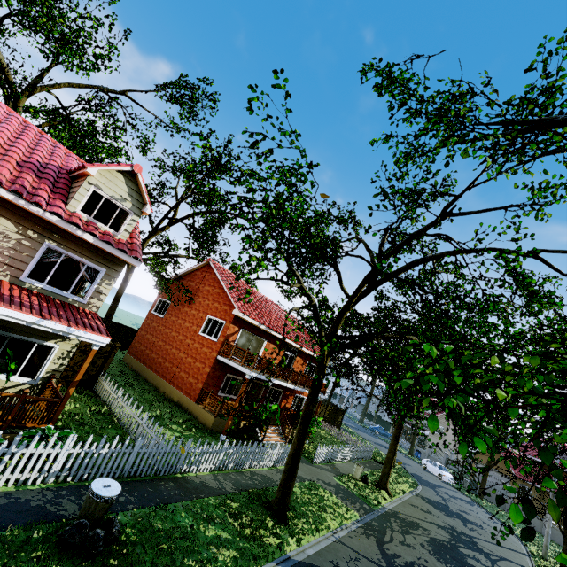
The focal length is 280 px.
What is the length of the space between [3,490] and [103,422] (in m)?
5.12

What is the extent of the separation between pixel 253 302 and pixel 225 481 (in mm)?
12325

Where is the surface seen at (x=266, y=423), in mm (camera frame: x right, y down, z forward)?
(-1025, 8327, 16812)

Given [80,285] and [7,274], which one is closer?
[7,274]

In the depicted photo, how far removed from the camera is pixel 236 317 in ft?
60.5

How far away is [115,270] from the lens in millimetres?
10930

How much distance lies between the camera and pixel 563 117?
550 cm

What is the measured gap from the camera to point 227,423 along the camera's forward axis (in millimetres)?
15328

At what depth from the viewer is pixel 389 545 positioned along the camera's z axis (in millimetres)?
11844

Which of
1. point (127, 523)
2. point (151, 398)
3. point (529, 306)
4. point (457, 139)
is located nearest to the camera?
point (457, 139)

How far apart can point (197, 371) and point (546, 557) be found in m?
26.0

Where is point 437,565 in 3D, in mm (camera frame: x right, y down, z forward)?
(6409, 11765, 11820)

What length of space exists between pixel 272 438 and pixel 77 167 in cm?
1789

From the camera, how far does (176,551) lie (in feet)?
22.3

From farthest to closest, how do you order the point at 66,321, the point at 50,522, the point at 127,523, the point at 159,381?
the point at 159,381 > the point at 66,321 > the point at 127,523 > the point at 50,522

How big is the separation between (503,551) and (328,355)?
59.9 feet

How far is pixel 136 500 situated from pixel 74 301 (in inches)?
264

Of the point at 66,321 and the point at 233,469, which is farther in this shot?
the point at 233,469

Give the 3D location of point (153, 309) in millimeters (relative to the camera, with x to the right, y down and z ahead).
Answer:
(-10937, 2202, 23891)

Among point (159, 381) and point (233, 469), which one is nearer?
point (233, 469)

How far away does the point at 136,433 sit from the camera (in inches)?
432

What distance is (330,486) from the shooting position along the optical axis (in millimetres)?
15336

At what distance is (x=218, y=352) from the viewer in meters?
17.7
